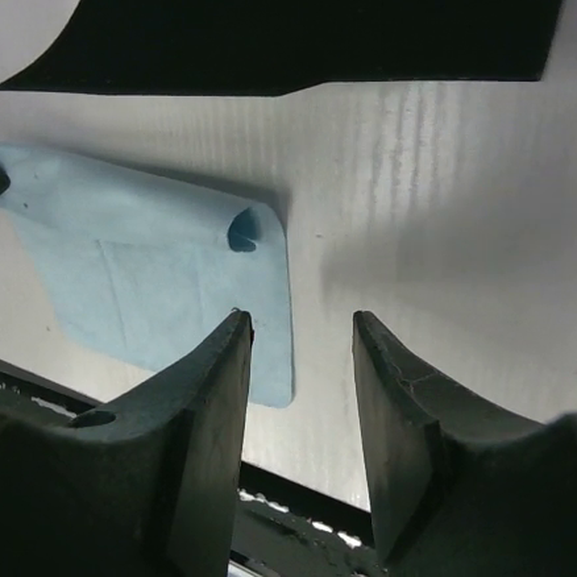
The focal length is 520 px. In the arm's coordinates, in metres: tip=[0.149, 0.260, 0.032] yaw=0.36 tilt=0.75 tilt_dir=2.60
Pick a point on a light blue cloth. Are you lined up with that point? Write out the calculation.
Light blue cloth: pixel (131, 248)
Going straight down, the gripper lands at: (338, 293)
Gap right in the image: about -0.095 m
Gap up in the image: about 0.001 m
Image right, in the arm's axes = (cos(yaw), sin(yaw)) = (cos(0.36), sin(0.36)) = (0.936, 0.352)
Image up, in the arm's axes = (-sin(yaw), cos(yaw)) = (-0.352, 0.936)
Move = gap right * image right + gap up * image up = -0.095 * (0.936, 0.352) + 0.001 * (-0.352, 0.936) = (-0.089, -0.033) m
New position = tip + move = (0.149, 0.260) + (-0.089, -0.033) = (0.060, 0.227) m
Length of the move = sqrt((-0.089)^2 + (-0.033)^2) = 0.095 m
Lined up (within 0.02 m)? 0.095 >= 0.02, so no
